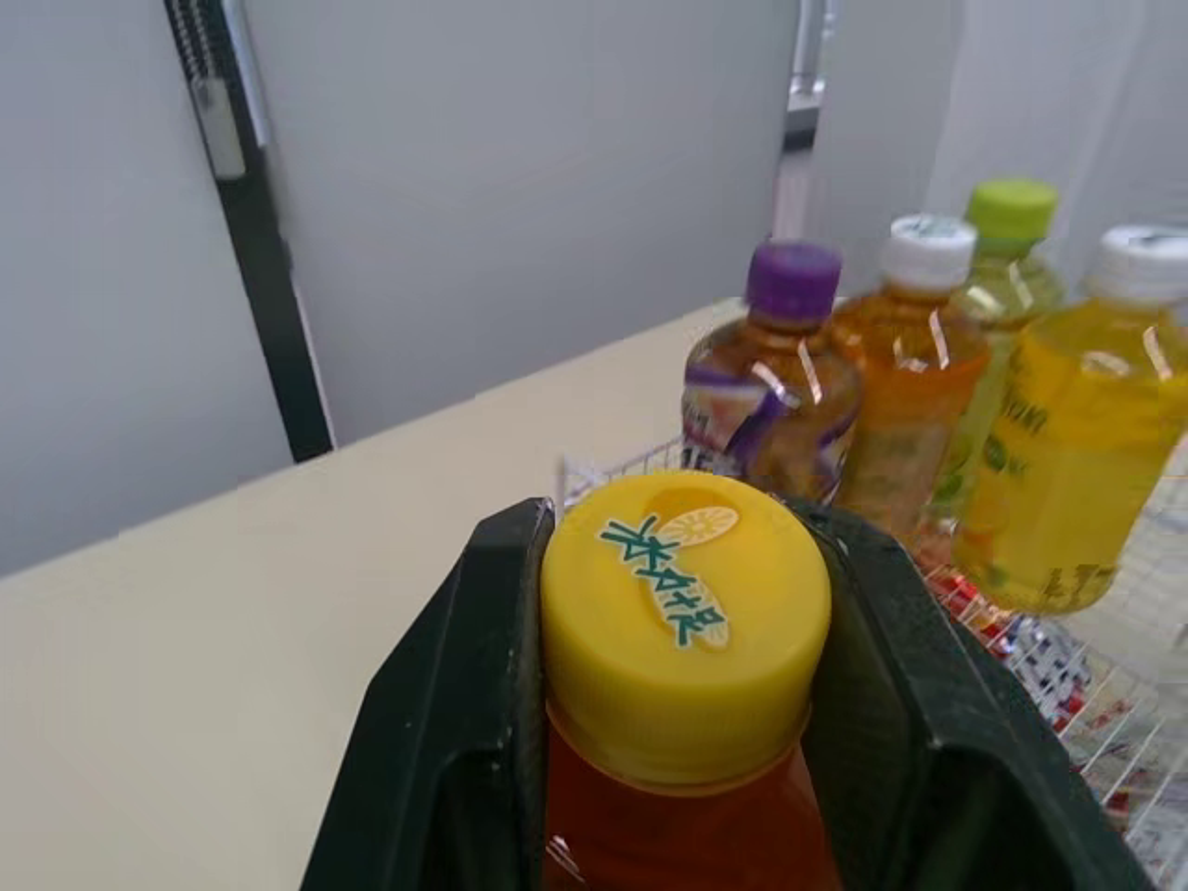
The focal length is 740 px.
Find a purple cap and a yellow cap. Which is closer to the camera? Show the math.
Purple cap: pixel (793, 277), depth ≈ 23.4 cm
Yellow cap: pixel (687, 583), depth ≈ 7.7 cm
Compare the depths: 7.7 < 23.4
Closer to the camera: yellow cap
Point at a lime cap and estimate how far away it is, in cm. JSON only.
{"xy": [1008, 208], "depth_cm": 28.4}
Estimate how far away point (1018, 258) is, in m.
0.296
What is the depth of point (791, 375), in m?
0.250
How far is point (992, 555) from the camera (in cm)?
31.3
